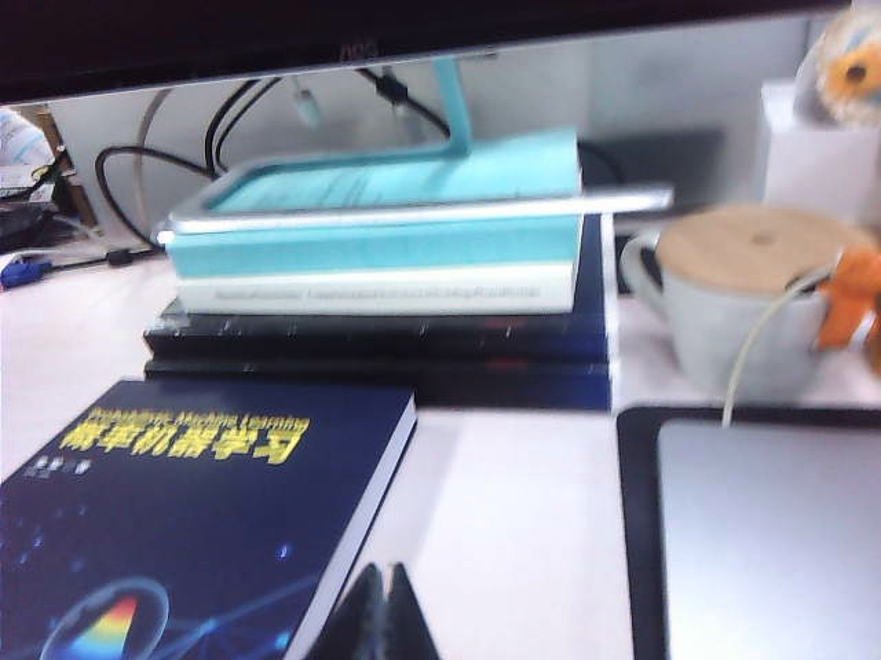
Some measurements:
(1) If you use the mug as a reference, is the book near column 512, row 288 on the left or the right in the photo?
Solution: left
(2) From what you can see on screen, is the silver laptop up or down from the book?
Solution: down
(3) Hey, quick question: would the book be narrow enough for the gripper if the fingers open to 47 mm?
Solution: yes
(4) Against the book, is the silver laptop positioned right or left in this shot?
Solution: right
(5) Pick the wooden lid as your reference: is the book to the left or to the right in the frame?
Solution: left
